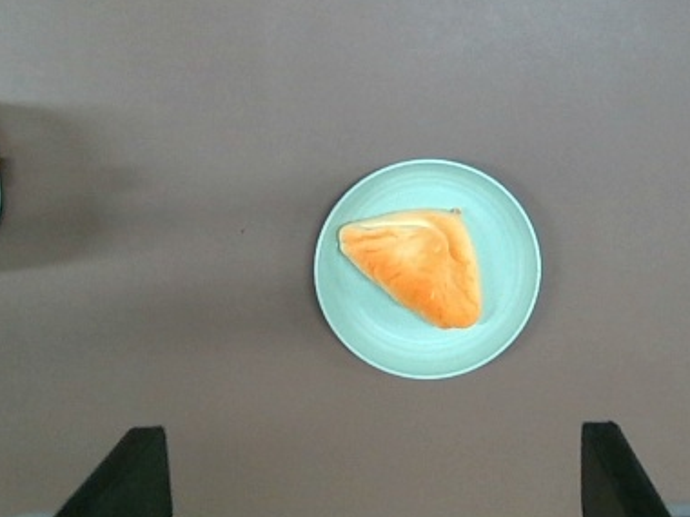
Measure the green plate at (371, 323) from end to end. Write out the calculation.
Physical size: about 19.9 cm
Edge pixels: (315, 269), (540, 269)
Apparent size = 540 - 315 = 225 px
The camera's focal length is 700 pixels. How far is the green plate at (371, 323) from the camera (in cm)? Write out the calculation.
Depth = focal length * physical size / apparent size = 700 * 19.9 / 225 = 61.9 cm
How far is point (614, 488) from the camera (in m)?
0.11
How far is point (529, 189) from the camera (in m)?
0.63
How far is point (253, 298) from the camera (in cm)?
63.6
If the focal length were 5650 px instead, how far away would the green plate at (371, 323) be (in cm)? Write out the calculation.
Depth = focal length * physical size / apparent size = 5650 * 19.9 / 225 = 499.7 cm
